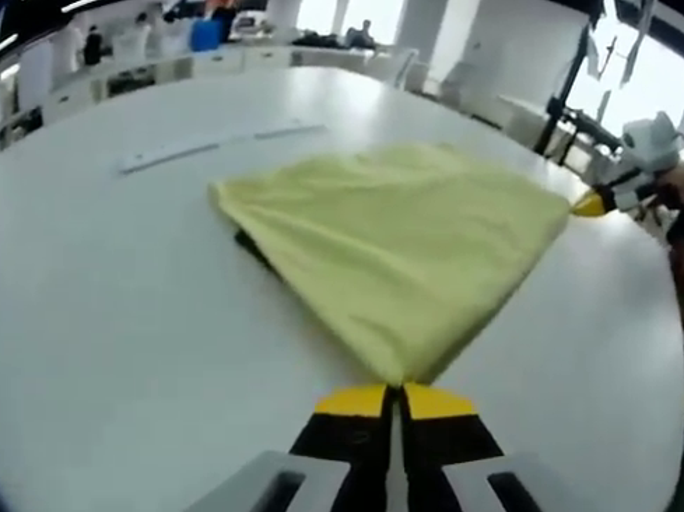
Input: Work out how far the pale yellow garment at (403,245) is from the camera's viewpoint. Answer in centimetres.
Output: 21.2
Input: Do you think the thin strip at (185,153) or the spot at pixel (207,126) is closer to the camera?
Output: thin strip at (185,153)
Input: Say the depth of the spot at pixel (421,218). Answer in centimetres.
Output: 24.1
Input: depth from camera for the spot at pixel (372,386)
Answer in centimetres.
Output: 11.0
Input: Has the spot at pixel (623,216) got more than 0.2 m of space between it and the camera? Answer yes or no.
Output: Yes
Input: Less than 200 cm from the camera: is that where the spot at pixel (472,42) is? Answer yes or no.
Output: No
